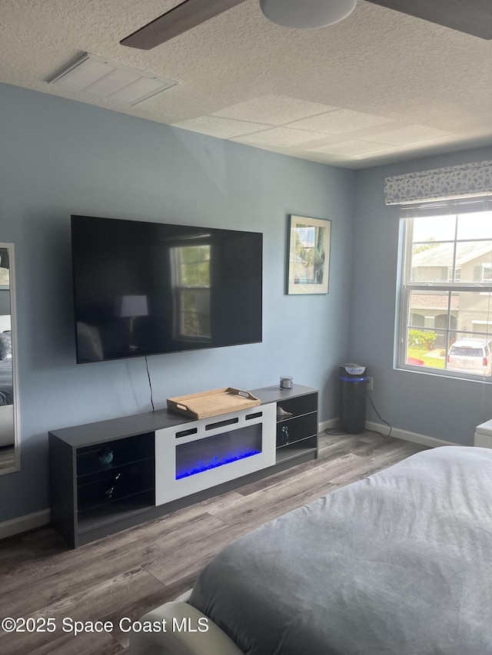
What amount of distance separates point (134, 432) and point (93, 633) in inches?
40.6

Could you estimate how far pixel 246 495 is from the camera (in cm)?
330

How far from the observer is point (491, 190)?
3732 millimetres

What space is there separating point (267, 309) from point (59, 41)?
2.44 metres

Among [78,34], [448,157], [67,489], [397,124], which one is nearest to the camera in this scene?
[78,34]

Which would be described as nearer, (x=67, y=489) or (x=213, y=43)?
(x=213, y=43)

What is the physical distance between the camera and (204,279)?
3344 mm

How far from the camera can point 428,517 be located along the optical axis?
70.8 inches

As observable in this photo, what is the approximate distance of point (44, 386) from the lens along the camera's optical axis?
285cm

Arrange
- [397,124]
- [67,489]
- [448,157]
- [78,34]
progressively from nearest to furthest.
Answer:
1. [78,34]
2. [67,489]
3. [397,124]
4. [448,157]

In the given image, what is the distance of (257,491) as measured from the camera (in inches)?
133

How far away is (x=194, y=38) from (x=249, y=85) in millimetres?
571

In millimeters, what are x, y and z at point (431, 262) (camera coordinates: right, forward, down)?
(1612, 4301, -561)

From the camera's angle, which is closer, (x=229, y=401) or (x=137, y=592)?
(x=137, y=592)

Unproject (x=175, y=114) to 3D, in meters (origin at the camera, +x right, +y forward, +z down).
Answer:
(-0.43, 3.04, -1.31)

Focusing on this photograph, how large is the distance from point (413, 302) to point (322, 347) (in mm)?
903

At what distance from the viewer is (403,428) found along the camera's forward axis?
14.7ft

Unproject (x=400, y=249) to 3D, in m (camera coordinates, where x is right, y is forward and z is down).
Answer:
(1.38, 4.44, -0.70)

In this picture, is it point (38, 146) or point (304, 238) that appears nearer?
point (38, 146)

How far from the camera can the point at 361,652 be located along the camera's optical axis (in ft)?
3.90

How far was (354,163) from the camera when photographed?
439 centimetres

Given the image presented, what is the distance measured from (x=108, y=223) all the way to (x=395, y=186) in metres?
2.64

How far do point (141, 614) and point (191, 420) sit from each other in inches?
45.6
